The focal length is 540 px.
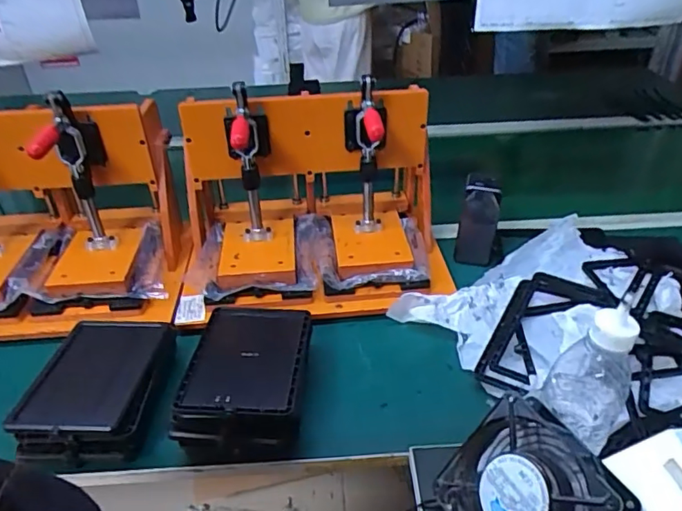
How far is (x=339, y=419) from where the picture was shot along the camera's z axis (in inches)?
23.43

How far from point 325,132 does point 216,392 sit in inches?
15.23

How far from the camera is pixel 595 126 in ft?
4.26

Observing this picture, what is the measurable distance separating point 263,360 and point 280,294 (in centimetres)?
15.5

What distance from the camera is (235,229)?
0.81 meters

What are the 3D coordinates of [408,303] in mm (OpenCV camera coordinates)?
(90, 64, 709)

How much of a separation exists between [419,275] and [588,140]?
0.86 metres

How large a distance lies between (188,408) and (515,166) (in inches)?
44.84

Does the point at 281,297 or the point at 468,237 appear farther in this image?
the point at 468,237

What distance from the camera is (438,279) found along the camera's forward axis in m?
0.83

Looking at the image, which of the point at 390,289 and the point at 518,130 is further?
the point at 518,130

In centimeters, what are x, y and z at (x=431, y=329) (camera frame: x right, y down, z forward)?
(11.8, 9.7, 70.0)

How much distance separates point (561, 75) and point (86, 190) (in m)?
1.27

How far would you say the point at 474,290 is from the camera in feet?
2.35

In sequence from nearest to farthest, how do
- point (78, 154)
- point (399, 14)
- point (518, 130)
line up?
point (78, 154), point (518, 130), point (399, 14)

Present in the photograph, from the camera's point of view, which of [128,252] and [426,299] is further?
[128,252]

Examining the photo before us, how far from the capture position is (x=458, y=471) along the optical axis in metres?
0.47

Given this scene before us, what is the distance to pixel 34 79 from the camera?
7.836ft

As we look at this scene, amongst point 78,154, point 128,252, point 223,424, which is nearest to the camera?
point 223,424

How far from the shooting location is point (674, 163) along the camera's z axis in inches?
54.27

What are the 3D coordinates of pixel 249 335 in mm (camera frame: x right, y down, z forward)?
(-103, 91, 608)

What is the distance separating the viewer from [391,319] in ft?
2.34

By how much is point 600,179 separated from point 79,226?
1.27m
